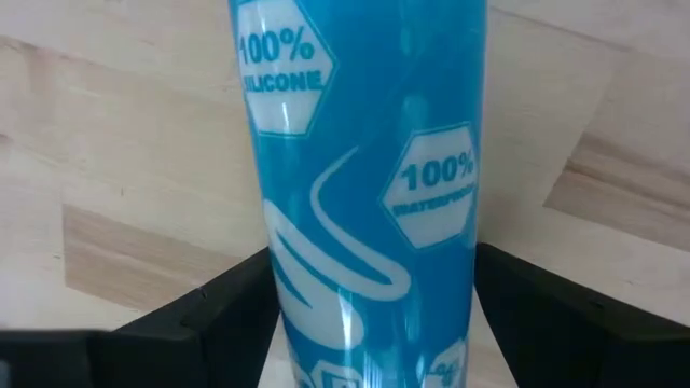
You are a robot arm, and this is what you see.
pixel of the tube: column 367, row 194
